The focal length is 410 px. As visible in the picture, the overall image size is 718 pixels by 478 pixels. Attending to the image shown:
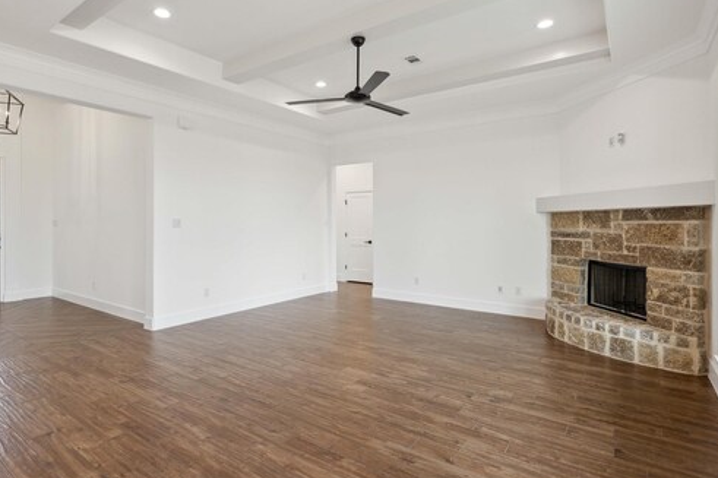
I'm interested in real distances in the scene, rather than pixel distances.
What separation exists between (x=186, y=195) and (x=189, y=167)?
37 centimetres

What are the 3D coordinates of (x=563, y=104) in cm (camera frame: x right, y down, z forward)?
(261, -173, 525)

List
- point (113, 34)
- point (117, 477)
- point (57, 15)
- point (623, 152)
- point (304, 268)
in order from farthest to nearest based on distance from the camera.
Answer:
point (304, 268) → point (623, 152) → point (113, 34) → point (57, 15) → point (117, 477)

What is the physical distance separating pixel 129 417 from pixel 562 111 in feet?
18.7

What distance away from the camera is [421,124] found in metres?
6.43

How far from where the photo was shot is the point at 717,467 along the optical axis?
228 cm

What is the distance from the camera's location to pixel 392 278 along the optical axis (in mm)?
6923

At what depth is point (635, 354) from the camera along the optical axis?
12.6ft

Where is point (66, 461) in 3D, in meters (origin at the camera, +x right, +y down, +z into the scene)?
(-1.62, 1.22, 2.22)

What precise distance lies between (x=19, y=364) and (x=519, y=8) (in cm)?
545

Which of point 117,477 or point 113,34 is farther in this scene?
point 113,34

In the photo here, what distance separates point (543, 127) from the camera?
5.53m

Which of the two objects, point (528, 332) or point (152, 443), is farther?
point (528, 332)

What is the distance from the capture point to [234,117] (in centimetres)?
571

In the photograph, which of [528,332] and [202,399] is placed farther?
[528,332]

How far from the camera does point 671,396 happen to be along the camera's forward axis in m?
3.13

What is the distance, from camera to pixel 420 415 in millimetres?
2813

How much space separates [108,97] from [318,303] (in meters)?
4.01

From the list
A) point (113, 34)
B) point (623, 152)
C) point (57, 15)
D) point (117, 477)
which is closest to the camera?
point (117, 477)

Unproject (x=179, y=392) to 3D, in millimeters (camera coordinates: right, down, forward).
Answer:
(-1399, 1185, 3131)

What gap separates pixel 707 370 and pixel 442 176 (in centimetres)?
383

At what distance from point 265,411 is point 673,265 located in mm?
3735

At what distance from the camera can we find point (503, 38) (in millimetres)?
3979
